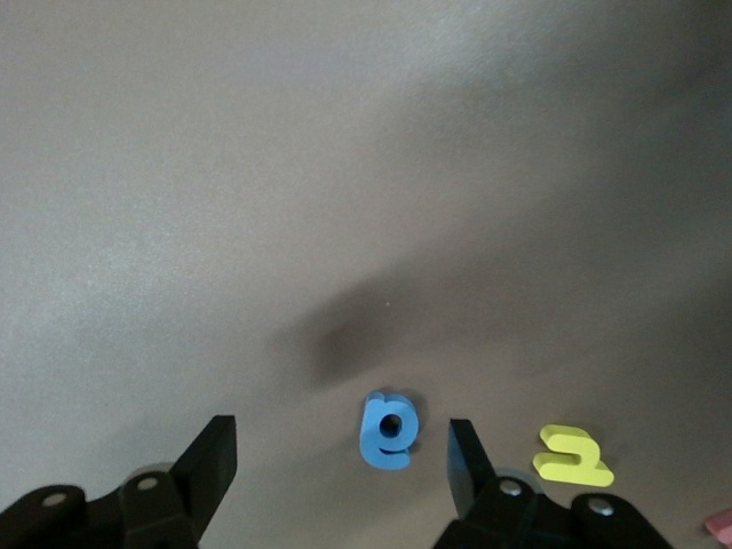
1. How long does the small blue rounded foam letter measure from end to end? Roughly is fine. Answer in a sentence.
At full length, the small blue rounded foam letter measures close to 33 mm.
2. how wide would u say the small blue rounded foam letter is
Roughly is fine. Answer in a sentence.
The true width of the small blue rounded foam letter is 24 mm.
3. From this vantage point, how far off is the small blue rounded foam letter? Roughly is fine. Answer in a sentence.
Judging by eye, the small blue rounded foam letter is 195 mm from the camera.
